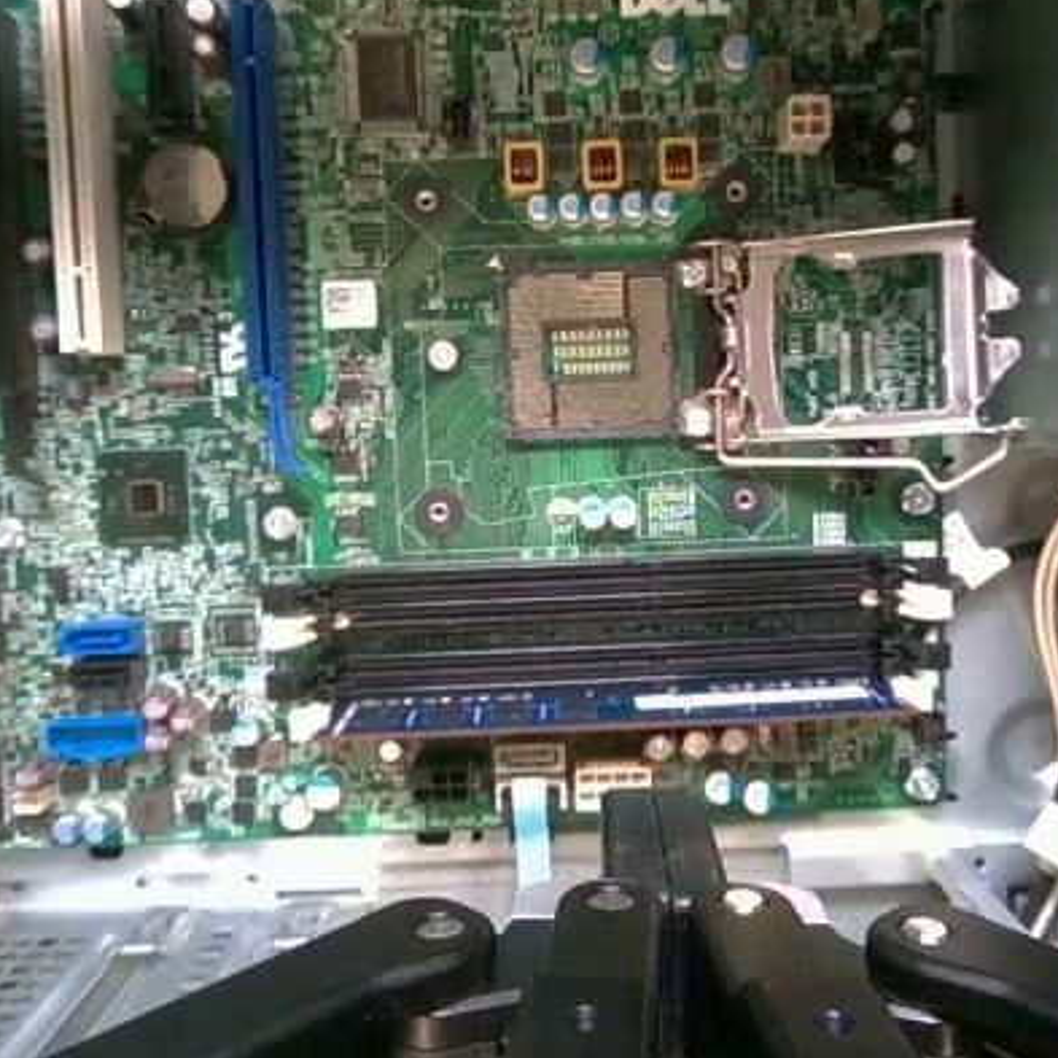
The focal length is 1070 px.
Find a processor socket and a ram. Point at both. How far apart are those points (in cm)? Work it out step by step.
Processor socket: at (604, 351), depth ≈ 25.9 cm
Ram: at (604, 709), depth ≈ 24.5 cm
Difference across the image ≈ 8.4 cm
Depth difference = 25.9 - 24.5 = 1.4 cm
Total distance = √(difference across the image² + depth difference²) = √(8.4² + 1.4²) = 8.5 cm
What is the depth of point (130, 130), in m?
0.252
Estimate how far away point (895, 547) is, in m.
0.264
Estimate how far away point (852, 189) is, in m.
0.259
